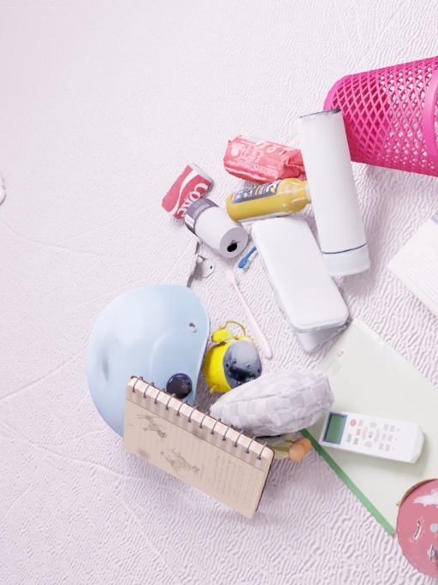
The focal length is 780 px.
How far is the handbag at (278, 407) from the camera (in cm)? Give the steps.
Edge pixels: (210, 415), (332, 389)
Physical size ≈ 17.1 cm
Size in pixels = √((332 − 210)² + (415 − 389)²) = 125 px
Distance from the camera = focal length × physical size / size in pixels = 780 × 17.1 / 125 = 106.7 cm
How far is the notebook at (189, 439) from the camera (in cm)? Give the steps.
Edge pixels: (125, 408), (264, 486)
Physical size ≈ 22.3 cm
Size in pixels = √((264 − 125)² + (486 − 408)²) = 159 px
Distance from the camera = focal length × physical size / size in pixels = 780 × 22.3 / 159 = 109.4 cm
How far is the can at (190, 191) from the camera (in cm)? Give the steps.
Edge pixels: (203, 171), (169, 214)
Physical size ≈ 9.8 cm
Size in pixels = √((203 − 169)² + (214 − 171)²) = 55 px
Distance from the camera = focal length × physical size / size in pixels = 780 × 9.8 / 55 = 139.0 cm
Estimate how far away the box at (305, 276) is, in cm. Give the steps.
Edge pixels: (269, 218), (328, 340)
Physical size ≈ 20.7 cm
Size in pixels = √((328 − 269)² + (340 − 218)²) = 136 px
Distance from the camera = focal length × physical size / size in pixels = 780 × 20.7 / 136 = 118.7 cm
